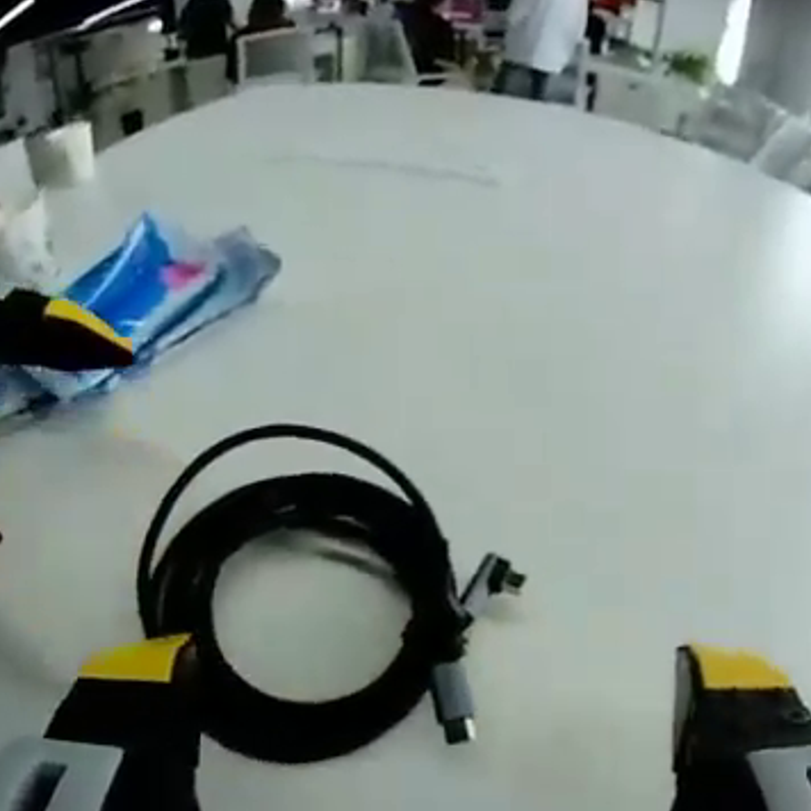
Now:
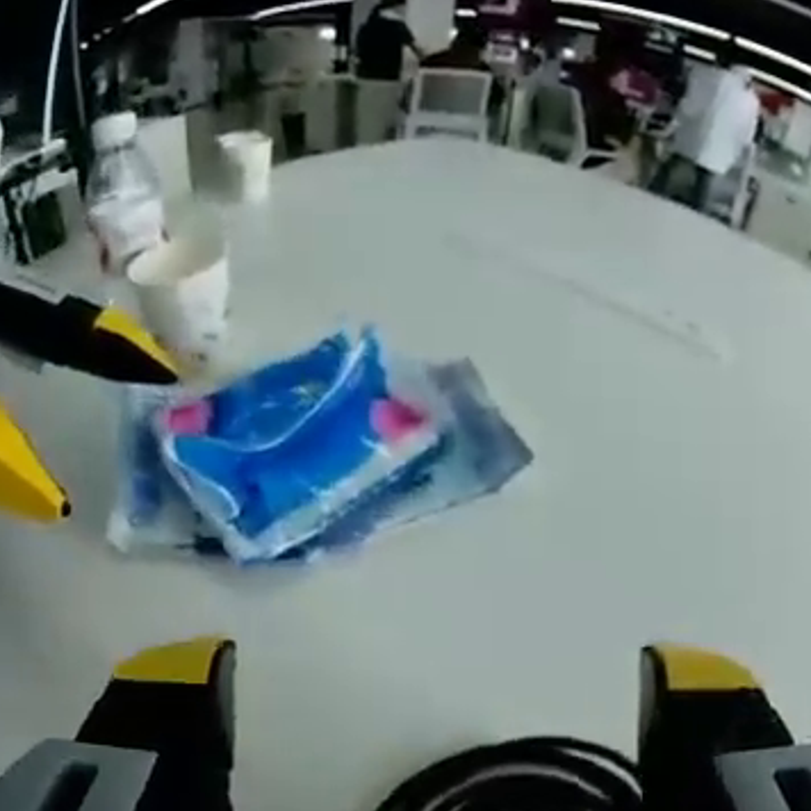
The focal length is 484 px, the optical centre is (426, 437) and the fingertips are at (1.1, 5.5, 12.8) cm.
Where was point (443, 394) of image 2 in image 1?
[221, 249]
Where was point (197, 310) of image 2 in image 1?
[22, 248]
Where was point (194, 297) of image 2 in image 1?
[19, 237]
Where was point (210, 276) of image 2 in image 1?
[30, 216]
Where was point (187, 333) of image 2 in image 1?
[18, 269]
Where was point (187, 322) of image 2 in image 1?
[16, 259]
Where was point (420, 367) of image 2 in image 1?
[209, 242]
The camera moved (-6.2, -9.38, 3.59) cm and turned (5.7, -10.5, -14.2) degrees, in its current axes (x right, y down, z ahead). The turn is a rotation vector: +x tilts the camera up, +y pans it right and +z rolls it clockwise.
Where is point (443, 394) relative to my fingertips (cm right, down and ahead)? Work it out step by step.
Match in image 1: (221, 249)
Lens distortion: too large to triangulate
Depth ≈ 28.3 cm
Right of the camera = (x - centre x) · depth / focal length = (443 - 426) · 28.3 / 484 = 1.0 cm
Down from the camera = (y - centre y) · depth / focal length = (394 - 437) · 28.3 / 484 = -2.5 cm
From the fingertips = (right, down, depth) - fingertips = (1.0, -2.5, 28.3) - (1.1, 5.5, 12.8) = (-0.1, -8.0, 15.5) cm
Between the fingers? no
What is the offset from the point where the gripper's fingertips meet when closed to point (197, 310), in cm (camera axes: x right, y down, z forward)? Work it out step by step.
Match in image 1: (22, 248)
Lens distortion: too large to triangulate
Depth ≈ 26.0 cm
Right of the camera ≈ -13.8 cm
Down from the camera ≈ -7.6 cm
From the fingertips = (right, down, depth) - fingertips = (-13.8, -7.6, 26.0) - (1.1, 5.5, 12.8) = (-14.9, -13.1, 13.2) cm
Between the fingers? no
